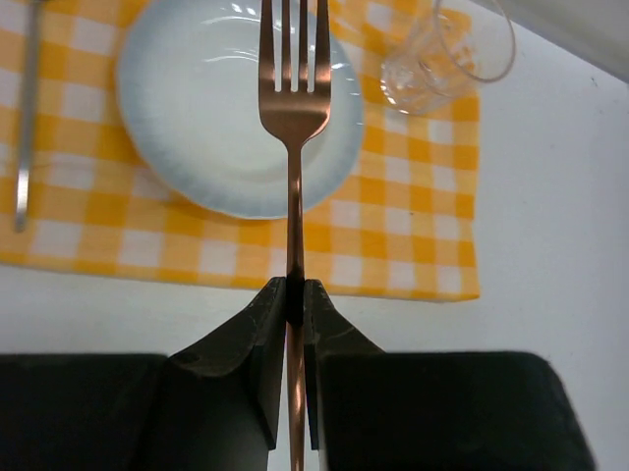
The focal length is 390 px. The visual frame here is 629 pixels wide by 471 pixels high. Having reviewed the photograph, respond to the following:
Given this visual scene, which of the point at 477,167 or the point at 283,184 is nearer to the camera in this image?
the point at 283,184

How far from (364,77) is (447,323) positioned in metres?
0.246

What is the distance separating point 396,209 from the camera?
1.123 ft

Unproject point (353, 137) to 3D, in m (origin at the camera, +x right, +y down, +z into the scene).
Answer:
(0.029, -0.082, 0.306)

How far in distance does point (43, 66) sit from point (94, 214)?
4.03 inches

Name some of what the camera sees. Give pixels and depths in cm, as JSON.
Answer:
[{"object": "orange-and-white checked cloth", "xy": [413, 226], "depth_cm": 34.6}, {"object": "pale blue-white plate", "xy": [237, 109], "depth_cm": 29.5}, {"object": "copper fork", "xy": [293, 109], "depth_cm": 13.5}]

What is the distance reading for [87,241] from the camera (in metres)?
0.246

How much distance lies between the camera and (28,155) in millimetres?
242

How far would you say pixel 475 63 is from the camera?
1.131 ft

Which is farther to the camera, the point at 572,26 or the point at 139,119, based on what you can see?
the point at 572,26

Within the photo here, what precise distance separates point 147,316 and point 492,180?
1.182ft

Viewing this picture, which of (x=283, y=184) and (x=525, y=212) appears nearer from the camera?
(x=283, y=184)

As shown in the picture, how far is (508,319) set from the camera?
406 mm

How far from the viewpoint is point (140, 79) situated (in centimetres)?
24.6

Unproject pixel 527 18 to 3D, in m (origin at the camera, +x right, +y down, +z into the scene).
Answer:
(0.255, -0.270, 0.461)

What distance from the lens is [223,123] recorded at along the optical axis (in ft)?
0.951

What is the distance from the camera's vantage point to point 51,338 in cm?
24.9

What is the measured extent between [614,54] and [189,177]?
0.582 m
